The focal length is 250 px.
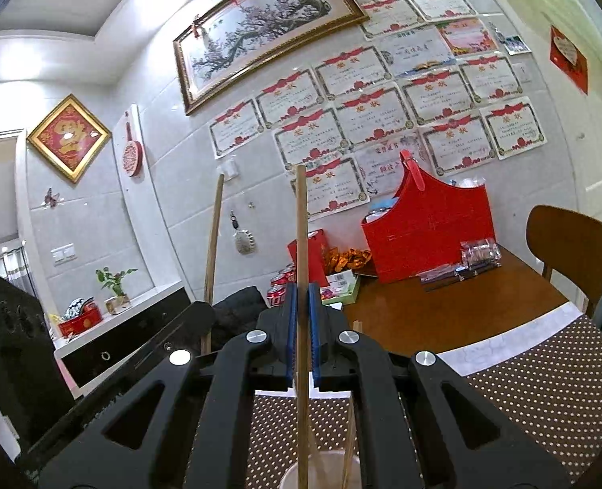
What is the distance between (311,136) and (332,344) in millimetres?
913

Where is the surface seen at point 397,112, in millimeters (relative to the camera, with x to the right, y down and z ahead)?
(345, -469, 744)

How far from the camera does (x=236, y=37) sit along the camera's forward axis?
82.7 centimetres

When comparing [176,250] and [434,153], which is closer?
[434,153]

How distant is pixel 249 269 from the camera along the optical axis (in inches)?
45.11

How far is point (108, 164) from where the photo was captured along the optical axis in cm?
123.4

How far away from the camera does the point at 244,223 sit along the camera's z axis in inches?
42.69

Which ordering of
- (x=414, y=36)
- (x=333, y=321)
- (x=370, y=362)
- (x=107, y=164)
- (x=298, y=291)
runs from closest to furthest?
1. (x=370, y=362)
2. (x=333, y=321)
3. (x=298, y=291)
4. (x=414, y=36)
5. (x=107, y=164)

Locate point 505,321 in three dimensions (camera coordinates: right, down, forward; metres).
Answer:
(0.374, 0.152, 0.322)

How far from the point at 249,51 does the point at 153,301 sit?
1308 mm

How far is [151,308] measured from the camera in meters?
1.078

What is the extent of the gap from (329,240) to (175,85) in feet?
3.829

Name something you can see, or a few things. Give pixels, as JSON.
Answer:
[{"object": "wooden chair", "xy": [570, 244]}, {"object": "brown dotted placemat", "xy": [542, 388]}]

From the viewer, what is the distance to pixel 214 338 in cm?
69.4

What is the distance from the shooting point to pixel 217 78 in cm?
91.8

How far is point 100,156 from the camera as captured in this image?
3.852 feet

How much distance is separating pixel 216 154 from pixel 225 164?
7.7 centimetres

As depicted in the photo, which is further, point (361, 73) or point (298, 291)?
point (361, 73)
